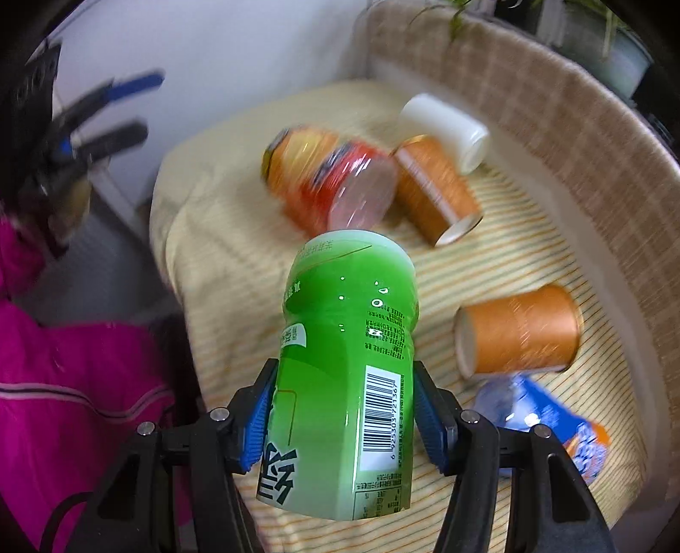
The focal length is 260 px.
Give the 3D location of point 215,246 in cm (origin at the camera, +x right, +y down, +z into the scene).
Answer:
(-11.5, -2.9, 22.5)

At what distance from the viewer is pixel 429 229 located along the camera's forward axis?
198mm

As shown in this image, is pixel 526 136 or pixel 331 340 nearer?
pixel 331 340

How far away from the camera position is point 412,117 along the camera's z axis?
0.240m

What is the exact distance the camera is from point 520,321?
0.127 metres

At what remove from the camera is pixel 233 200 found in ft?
0.838

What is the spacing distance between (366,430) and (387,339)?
35 mm

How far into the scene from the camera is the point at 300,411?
7.8 cm

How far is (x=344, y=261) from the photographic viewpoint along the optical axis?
105mm

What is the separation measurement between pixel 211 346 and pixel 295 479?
0.473 feet

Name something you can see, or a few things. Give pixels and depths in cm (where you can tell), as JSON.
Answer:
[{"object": "green cup", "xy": [350, 362], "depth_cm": 8.6}, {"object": "blue wrapper", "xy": [549, 421]}, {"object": "white cup", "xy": [446, 131], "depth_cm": 22.1}]

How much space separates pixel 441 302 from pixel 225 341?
16.8cm

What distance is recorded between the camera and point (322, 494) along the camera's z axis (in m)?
0.060

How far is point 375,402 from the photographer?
8.0 cm

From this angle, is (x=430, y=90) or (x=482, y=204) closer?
(x=482, y=204)

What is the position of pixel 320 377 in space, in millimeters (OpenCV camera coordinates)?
(-7, 33, 82)

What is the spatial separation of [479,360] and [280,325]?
13.7cm

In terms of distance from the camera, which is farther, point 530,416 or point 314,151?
point 314,151
